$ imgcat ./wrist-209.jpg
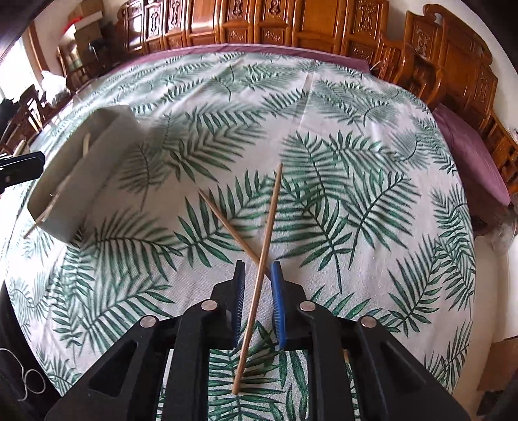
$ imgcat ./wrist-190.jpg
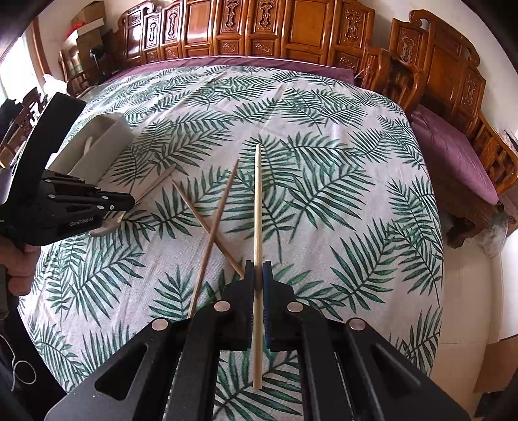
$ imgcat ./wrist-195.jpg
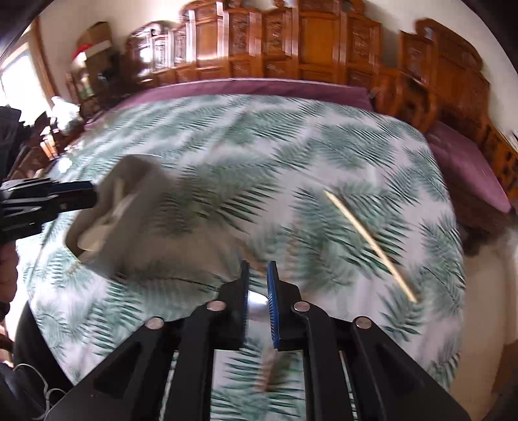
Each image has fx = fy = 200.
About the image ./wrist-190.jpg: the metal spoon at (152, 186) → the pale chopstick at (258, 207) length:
6 in.
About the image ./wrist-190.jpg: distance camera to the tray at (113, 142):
9 in.
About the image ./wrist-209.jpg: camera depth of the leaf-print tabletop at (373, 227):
7 in.
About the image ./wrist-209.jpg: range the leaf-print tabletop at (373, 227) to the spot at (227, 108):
10 in.
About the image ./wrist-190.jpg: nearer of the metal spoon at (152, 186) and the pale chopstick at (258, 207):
The pale chopstick.
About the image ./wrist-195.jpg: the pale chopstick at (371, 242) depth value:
9 in.
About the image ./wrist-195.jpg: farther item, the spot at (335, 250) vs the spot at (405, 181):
The spot at (405, 181).
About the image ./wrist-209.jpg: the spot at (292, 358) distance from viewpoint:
5 in.
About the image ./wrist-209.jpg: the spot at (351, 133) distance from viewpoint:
9 in.
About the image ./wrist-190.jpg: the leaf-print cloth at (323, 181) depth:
9 in.
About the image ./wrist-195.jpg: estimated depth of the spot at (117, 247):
9 in.
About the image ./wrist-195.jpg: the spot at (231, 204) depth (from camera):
11 in.
